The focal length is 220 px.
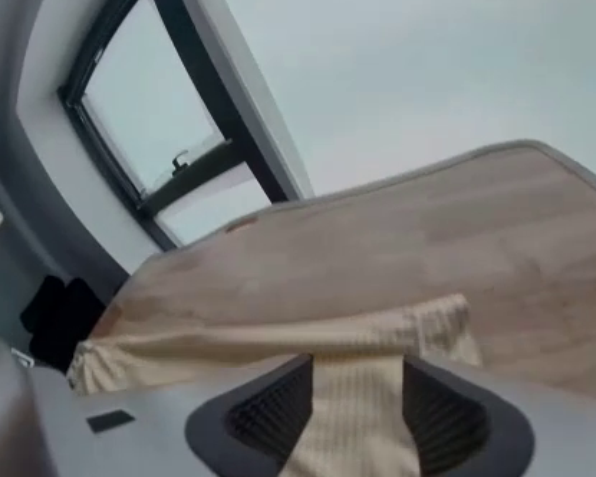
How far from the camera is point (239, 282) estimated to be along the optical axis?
1.169 feet

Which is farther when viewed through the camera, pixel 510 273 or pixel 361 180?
pixel 361 180

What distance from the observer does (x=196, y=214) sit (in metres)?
1.144

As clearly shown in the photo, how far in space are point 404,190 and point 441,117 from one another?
46.5cm

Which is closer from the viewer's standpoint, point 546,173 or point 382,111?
point 546,173

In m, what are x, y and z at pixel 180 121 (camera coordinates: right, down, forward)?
(-0.519, -0.488, 0.857)

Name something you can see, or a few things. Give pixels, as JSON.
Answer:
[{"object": "hem cloth", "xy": [348, 460]}]

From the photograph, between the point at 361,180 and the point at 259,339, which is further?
the point at 361,180

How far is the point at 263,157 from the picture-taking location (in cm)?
73.5

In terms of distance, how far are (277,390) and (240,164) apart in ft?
2.811

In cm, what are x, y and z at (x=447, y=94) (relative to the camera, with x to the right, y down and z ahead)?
(42.6, -45.8, 49.0)

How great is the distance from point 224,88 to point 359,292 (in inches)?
28.57

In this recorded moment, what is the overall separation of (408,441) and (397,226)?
0.772 feet

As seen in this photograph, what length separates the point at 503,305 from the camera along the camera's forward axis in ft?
0.386

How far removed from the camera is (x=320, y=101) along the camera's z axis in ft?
2.134

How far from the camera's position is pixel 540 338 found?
8.3 cm

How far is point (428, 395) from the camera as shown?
2.63 inches

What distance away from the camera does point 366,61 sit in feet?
1.722
